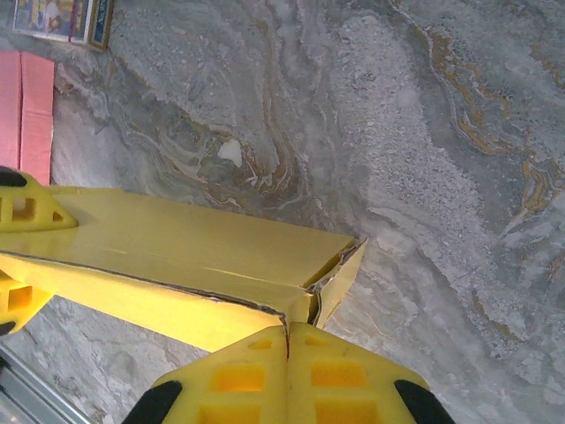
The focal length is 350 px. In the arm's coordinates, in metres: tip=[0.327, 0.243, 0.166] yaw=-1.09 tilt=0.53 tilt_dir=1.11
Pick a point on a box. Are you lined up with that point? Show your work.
Box: at (71, 21)
Spot straight below the gripper: (354, 263)
Error right in the image ~ -0.222 m
Error up in the image ~ 0.190 m
Image right, in the arm's axes = (cos(yaw), sin(yaw)) = (cos(-1.09), sin(-1.09)) = (0.462, -0.887)
Image up, in the arm's axes = (-sin(yaw), cos(yaw)) = (0.887, 0.462)
Move = error right * image right + error up * image up = -0.222 * (0.462, -0.887) + 0.190 * (0.887, 0.462) = (0.066, 0.285) m
Goal = tip + move = (0.327, 0.243) + (0.066, 0.285) = (0.393, 0.528) m
Distance to move = sqrt(0.066**2 + 0.285**2) = 0.293 m
Lined up (within 0.02 m)? 0.293 >= 0.02, so no
